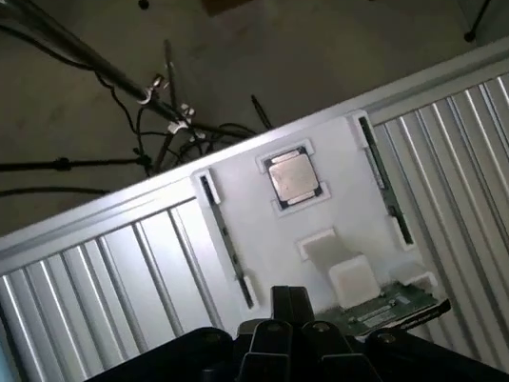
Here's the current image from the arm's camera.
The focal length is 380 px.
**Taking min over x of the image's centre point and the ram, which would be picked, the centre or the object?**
the centre

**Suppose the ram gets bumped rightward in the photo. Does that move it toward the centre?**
no

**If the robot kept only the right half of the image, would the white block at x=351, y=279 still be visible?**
yes

